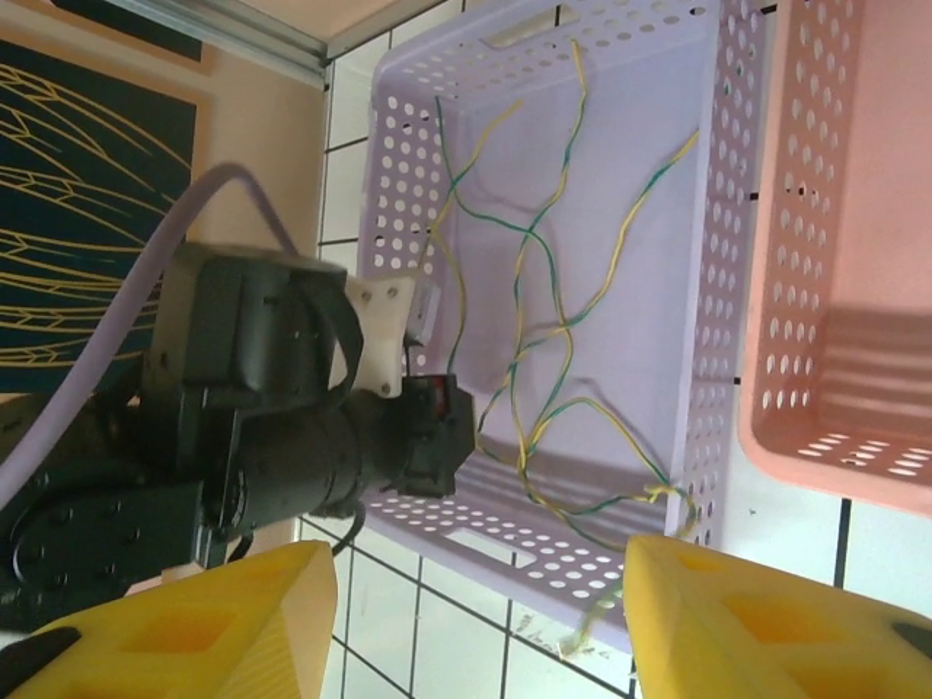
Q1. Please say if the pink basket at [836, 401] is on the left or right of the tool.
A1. right

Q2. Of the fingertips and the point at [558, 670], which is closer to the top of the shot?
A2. the fingertips

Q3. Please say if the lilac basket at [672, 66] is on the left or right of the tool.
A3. right

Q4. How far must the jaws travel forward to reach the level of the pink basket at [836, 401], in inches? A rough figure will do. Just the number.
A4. 7

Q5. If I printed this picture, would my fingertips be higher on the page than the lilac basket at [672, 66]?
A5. no

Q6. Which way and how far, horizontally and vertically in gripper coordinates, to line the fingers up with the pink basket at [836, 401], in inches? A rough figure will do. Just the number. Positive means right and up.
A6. (7, -3)

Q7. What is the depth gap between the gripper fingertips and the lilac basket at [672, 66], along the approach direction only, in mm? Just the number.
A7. 313

